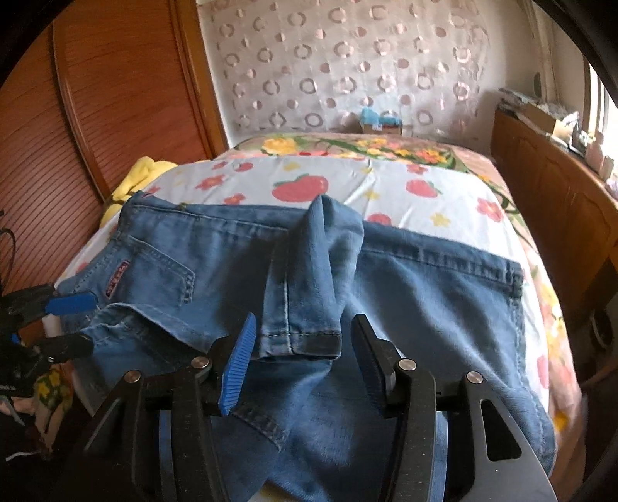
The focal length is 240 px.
Q1. is there a white floral sheet here
A1. Yes

Q2. i need the depth for the spot at pixel (x=139, y=218)
Use centimetres.
A2. 25.3 cm

